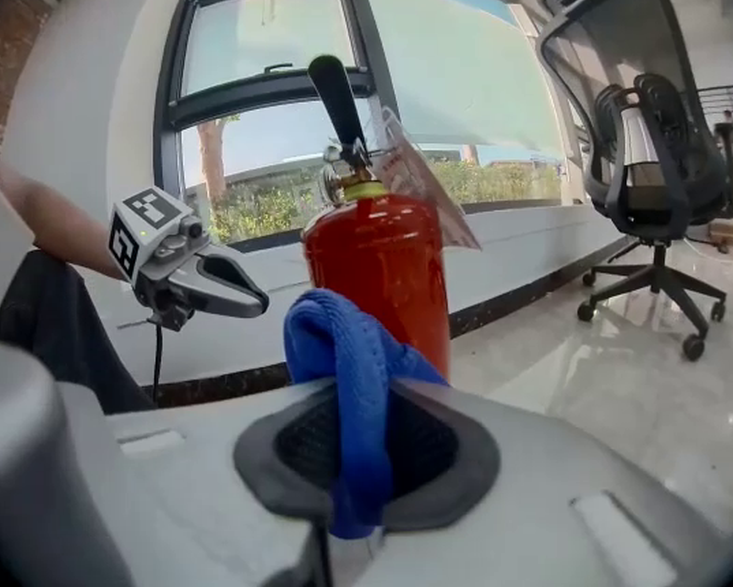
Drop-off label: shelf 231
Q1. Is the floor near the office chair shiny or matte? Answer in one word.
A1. Shiny

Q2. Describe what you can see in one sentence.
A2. My gripper is holding a blue cloth against a red fire extinguisher, with another gripper to the left, windows behind and an office chair on the right.

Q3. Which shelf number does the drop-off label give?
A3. Shelf 231

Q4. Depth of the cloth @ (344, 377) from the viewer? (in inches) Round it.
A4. approximately 3 inches

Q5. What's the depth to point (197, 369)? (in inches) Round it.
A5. approximately 19 inches

